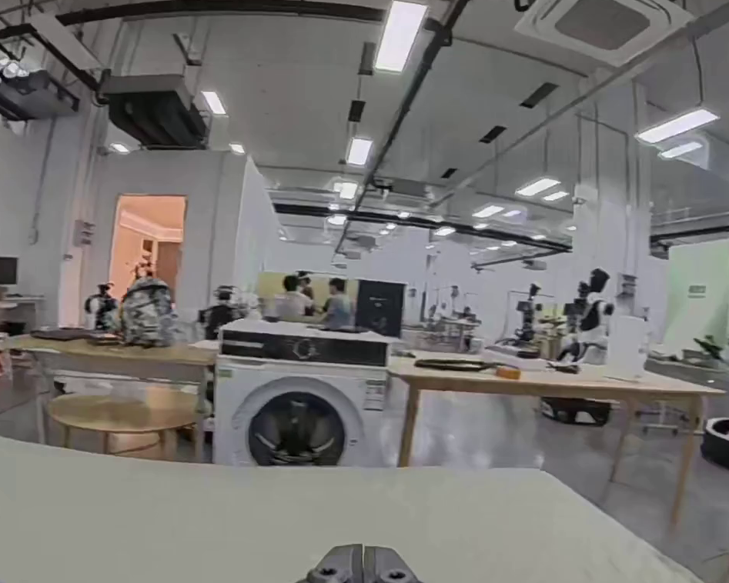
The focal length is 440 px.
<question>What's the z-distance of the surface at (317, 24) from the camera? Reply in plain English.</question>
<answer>Somewhere near 607 cm.</answer>
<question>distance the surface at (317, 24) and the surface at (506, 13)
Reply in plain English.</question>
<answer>It comes to 279 cm.</answer>
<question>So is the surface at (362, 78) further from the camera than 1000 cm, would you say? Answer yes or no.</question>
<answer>No.</answer>
